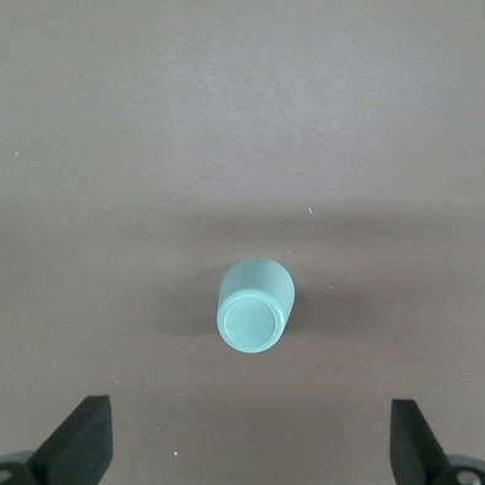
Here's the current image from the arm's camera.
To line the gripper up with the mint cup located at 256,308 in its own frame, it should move 0.5 inches to the left and 1.0 inches down.
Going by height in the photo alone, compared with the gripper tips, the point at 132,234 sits higher.
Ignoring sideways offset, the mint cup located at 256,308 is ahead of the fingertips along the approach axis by 9.0 inches.
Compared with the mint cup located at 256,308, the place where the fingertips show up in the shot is lower.
